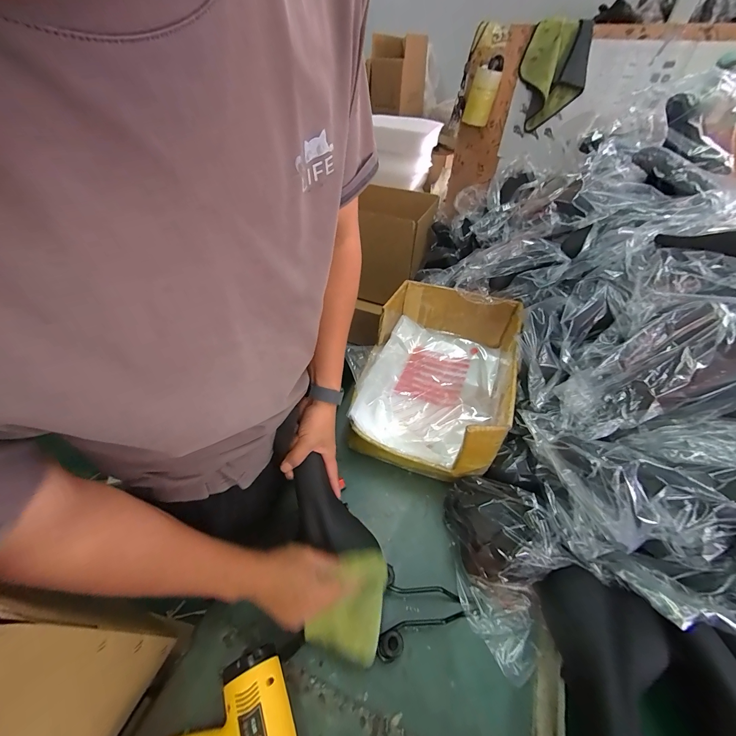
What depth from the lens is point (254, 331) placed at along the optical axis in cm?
29.9

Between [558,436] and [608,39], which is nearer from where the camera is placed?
[558,436]

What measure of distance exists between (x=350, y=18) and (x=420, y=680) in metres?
0.766

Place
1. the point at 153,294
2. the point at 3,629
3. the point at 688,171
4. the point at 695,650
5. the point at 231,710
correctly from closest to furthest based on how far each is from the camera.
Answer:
1. the point at 153,294
2. the point at 3,629
3. the point at 231,710
4. the point at 695,650
5. the point at 688,171

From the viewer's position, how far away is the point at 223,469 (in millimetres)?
416

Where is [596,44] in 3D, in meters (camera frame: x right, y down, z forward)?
(0.638, -0.904, 0.882)

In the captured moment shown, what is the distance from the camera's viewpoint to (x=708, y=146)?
66.2 cm

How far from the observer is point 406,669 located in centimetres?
47.9

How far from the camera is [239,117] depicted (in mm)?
185

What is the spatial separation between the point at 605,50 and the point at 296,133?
1186 millimetres

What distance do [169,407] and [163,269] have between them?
0.350ft

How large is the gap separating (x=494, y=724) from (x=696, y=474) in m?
0.449

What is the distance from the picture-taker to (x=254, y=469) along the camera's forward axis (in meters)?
0.449

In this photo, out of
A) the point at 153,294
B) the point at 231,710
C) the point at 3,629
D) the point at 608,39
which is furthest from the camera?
the point at 608,39

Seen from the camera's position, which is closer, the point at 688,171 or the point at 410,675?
the point at 410,675

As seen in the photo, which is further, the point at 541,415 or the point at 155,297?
the point at 541,415

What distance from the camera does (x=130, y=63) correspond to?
0.132m

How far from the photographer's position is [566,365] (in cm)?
56.7

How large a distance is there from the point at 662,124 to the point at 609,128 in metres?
0.180

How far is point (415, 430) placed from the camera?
68.8 centimetres

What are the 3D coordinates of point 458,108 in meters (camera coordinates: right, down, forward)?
(0.306, -0.877, 1.067)

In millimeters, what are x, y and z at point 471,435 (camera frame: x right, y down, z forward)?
(171, 112, 524)

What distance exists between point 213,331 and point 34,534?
208mm
